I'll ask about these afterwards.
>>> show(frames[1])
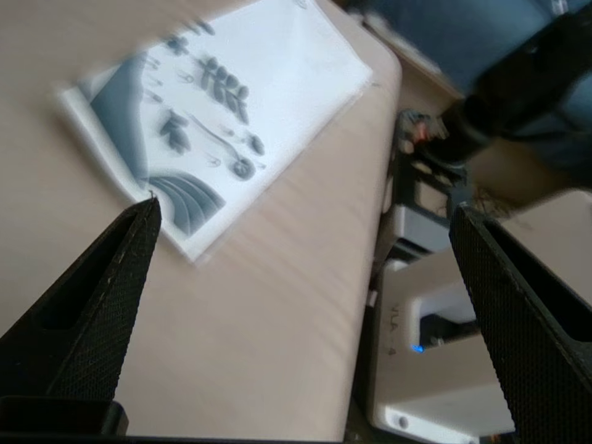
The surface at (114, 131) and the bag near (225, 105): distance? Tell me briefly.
Best guess: 84 mm.
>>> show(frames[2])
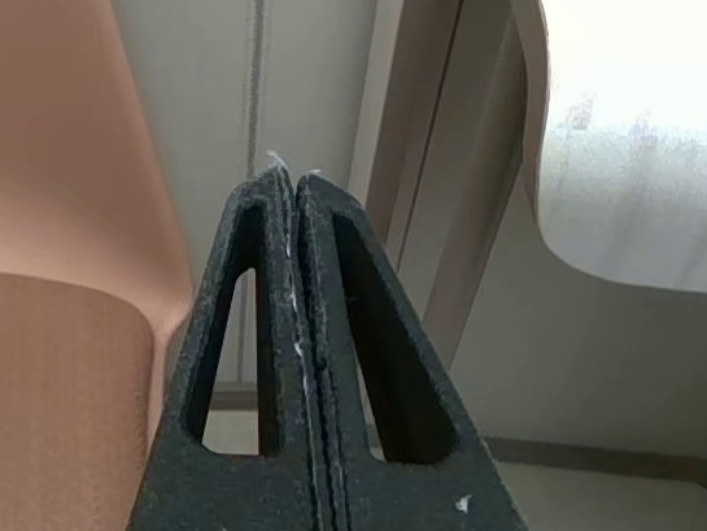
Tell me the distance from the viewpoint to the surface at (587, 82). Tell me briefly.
It's 262 mm away.
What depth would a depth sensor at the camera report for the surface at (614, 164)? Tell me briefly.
It's 264 mm away.
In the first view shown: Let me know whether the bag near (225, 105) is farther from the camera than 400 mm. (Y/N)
N
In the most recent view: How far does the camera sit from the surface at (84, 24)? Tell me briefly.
Roughly 452 mm from the viewpoint.
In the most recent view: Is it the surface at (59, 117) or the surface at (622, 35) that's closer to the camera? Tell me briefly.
Should be the surface at (622, 35).
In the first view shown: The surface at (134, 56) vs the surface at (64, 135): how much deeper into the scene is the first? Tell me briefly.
by 50 mm
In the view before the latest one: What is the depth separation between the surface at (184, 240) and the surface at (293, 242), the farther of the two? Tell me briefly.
43 mm.
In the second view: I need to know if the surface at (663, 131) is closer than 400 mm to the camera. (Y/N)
Y
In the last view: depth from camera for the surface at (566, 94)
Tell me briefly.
About 261 mm.
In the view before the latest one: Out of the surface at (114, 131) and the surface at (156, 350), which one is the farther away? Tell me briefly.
That's the surface at (114, 131).
